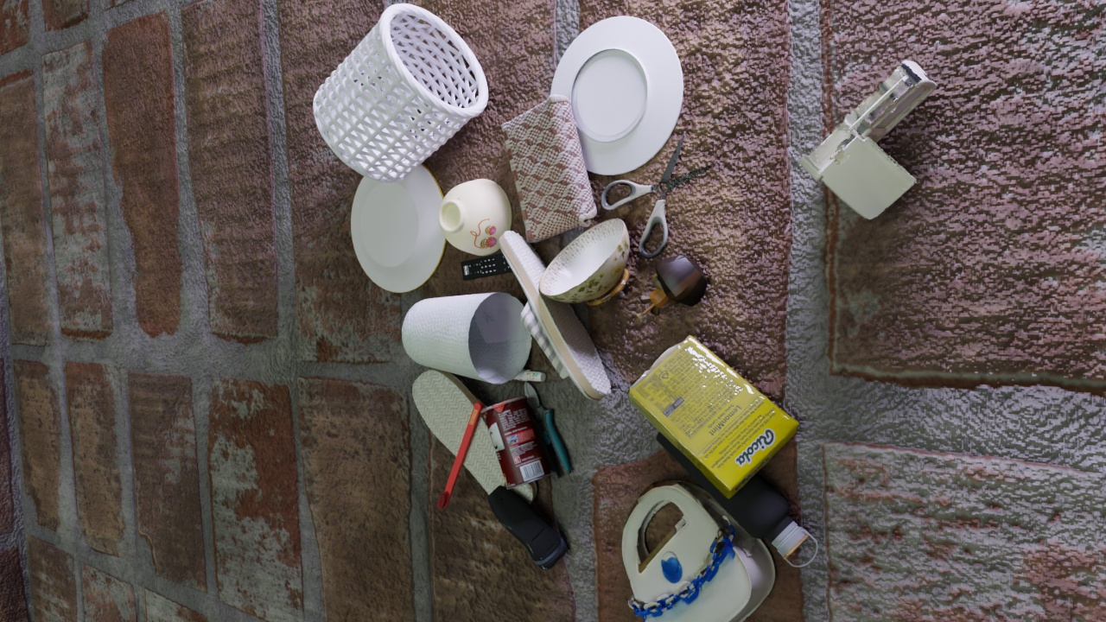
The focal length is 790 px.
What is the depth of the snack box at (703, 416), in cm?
97.3
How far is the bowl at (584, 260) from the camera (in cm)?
105.7
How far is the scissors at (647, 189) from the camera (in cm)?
104.2
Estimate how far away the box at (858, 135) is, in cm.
79.9
